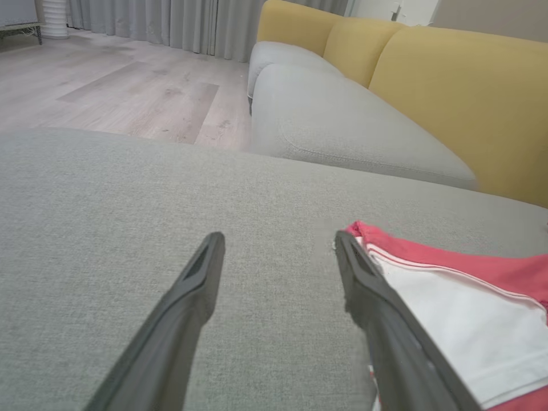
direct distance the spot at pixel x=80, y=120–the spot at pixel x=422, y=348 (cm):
155
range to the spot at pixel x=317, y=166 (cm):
45
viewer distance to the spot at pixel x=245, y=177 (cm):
36
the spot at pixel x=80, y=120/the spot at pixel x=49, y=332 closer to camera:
spot at pixel x=49, y=332
